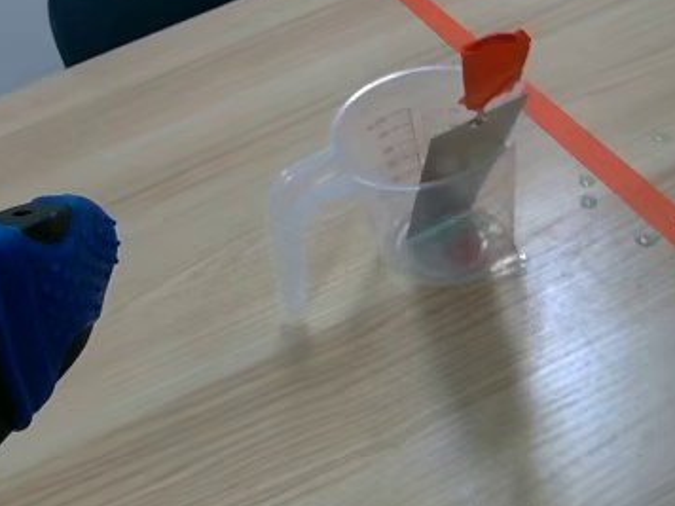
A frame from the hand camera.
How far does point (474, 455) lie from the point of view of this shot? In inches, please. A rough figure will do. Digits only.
13
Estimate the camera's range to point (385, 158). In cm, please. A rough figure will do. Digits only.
41
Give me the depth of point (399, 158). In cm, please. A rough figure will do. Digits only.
41
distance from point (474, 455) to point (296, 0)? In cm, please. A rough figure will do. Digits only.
45
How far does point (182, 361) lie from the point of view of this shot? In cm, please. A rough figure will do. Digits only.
40
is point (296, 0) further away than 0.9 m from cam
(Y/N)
N
